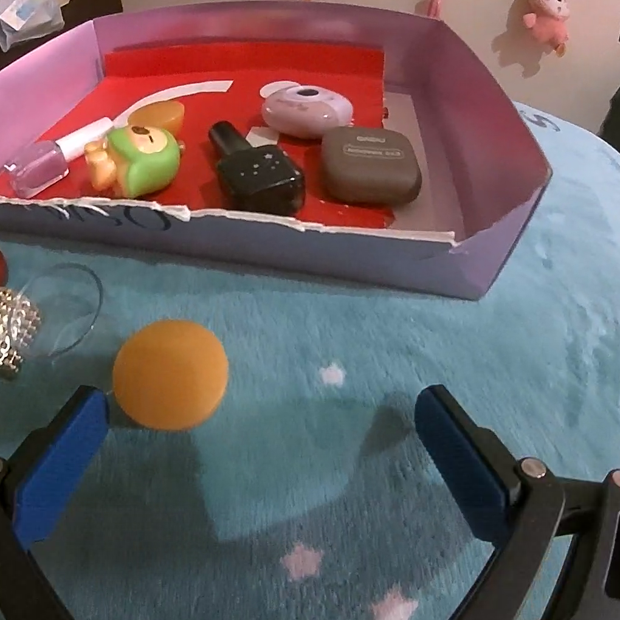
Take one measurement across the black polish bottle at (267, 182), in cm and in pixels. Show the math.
Actual span ≈ 4.4 cm
Edges: (218, 159), (304, 200)
Span in pixels = √((304 - 218)² + (200 - 159)²) = 95 px
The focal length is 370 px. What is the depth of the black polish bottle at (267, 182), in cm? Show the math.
Depth = focal length · actual span / span in pixels = 370 · 4.4 / 95 = 17.1 cm
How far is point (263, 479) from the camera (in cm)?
10.3
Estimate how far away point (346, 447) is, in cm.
10.8
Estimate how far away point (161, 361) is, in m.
0.112
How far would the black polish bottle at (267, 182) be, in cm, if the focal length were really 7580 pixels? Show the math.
Depth = focal length · actual span / span in pixels = 7580 · 4.4 / 95 = 351.1 cm
